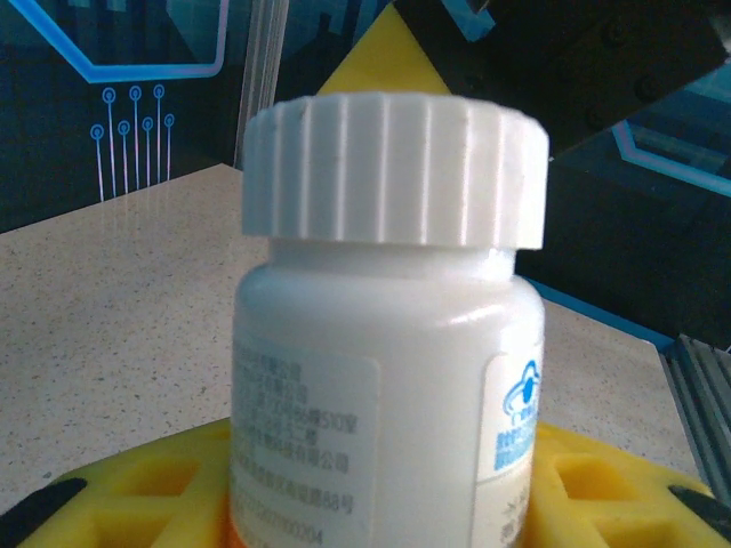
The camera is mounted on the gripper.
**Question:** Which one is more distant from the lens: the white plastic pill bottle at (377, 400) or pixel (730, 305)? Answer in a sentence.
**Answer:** Of the white plastic pill bottle at (377, 400) and pixel (730, 305), the more remote from the camera is pixel (730, 305).

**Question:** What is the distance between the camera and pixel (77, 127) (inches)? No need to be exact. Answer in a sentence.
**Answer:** Along the camera's viewing axis, pixel (77, 127) is 19 inches out.

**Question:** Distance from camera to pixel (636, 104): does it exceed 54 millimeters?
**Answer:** Yes

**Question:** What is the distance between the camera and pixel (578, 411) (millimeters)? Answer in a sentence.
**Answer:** Looking through the camera, pixel (578, 411) is about 443 millimeters away.

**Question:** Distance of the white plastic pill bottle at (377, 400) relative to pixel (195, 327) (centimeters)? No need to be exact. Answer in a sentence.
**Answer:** The distance of pixel (195, 327) from the white plastic pill bottle at (377, 400) is about 40 centimeters.

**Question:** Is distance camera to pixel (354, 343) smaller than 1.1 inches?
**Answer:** No

